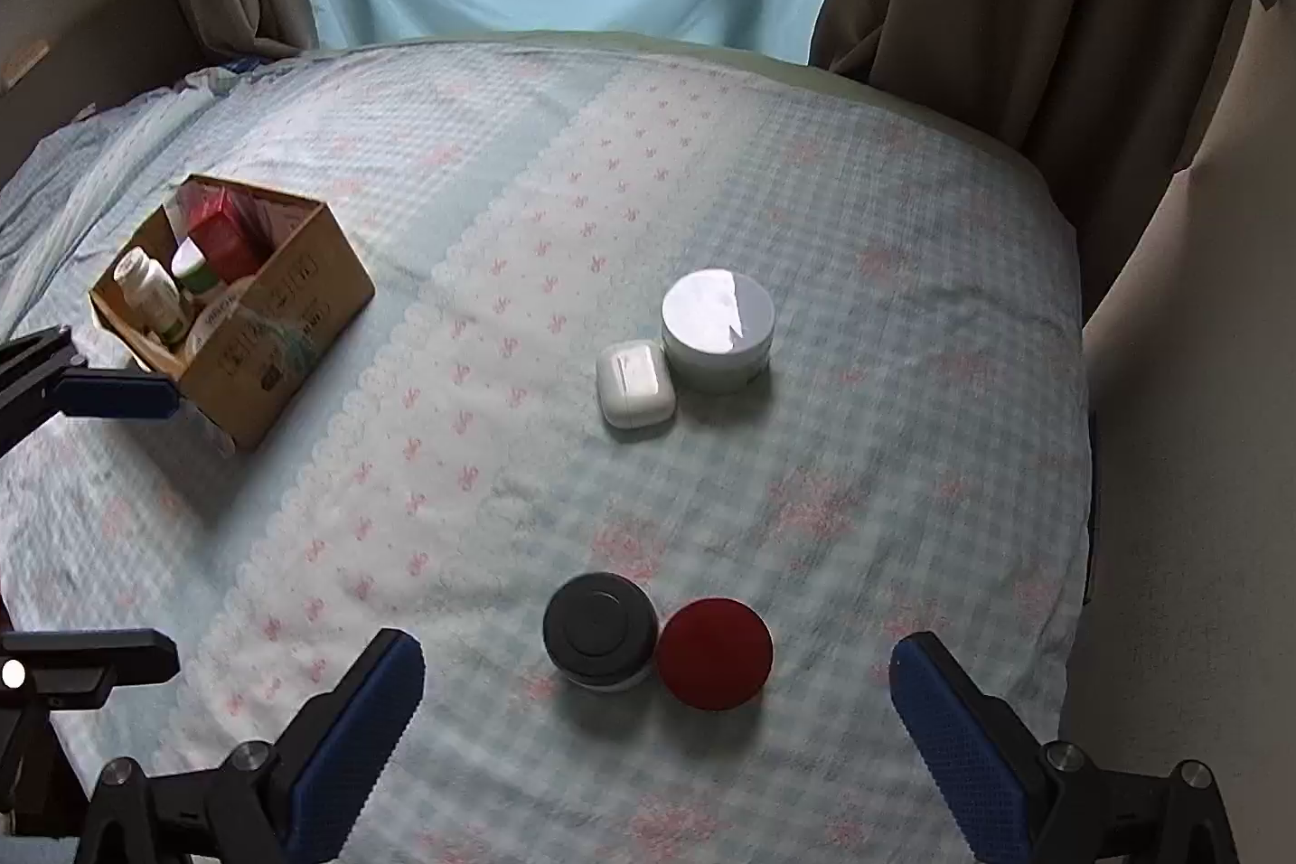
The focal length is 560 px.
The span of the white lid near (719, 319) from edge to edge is 6.6 cm.
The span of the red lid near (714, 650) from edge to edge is 5.2 cm.
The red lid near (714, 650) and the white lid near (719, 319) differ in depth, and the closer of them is the red lid.
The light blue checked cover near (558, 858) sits 22.6 cm from the camera.
